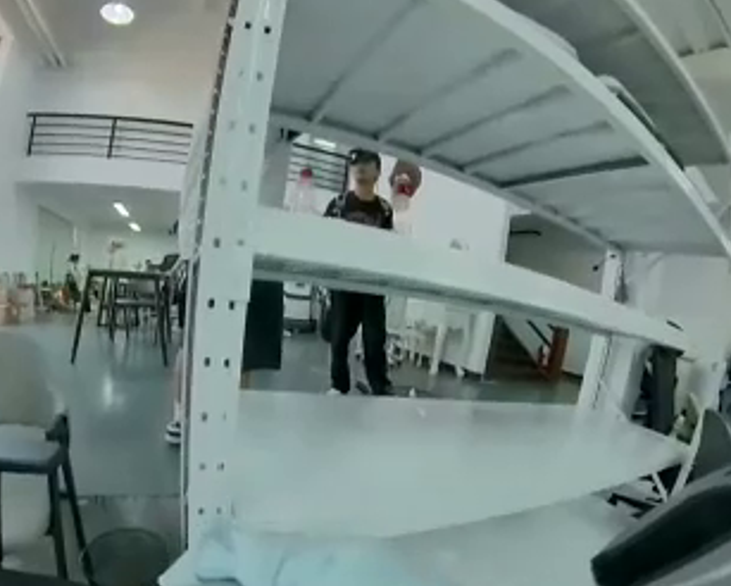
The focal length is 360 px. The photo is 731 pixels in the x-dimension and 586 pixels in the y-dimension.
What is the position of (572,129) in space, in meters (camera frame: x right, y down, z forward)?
(0.496, -0.403, 0.830)

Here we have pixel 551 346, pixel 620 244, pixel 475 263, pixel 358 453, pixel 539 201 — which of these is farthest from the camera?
pixel 551 346

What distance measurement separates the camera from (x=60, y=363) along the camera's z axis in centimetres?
210.2

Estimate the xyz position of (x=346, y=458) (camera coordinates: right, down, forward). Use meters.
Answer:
(-0.029, 0.302, 0.612)

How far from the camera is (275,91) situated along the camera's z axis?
2.767 ft

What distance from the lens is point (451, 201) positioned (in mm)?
4725

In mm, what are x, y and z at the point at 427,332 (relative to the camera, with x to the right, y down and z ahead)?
(753, 459, 4383)

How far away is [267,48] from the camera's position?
13.77 inches

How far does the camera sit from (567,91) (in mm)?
674

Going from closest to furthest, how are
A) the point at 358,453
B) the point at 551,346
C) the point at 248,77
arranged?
the point at 248,77 → the point at 358,453 → the point at 551,346

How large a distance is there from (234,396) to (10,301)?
5647 millimetres

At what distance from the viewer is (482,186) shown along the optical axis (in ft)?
4.267

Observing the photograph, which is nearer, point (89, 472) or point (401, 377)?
point (89, 472)

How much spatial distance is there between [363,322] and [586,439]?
1.485 meters

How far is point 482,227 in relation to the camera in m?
4.333

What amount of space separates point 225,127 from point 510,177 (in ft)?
3.756

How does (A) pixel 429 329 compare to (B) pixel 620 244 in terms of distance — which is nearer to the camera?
(B) pixel 620 244

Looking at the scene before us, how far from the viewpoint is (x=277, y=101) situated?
89.6 centimetres

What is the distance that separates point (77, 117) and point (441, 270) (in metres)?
7.155

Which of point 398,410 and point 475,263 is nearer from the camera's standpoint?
point 475,263

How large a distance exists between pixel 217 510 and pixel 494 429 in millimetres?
891

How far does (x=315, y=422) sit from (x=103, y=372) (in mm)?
2180

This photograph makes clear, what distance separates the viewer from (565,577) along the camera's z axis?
0.869 m
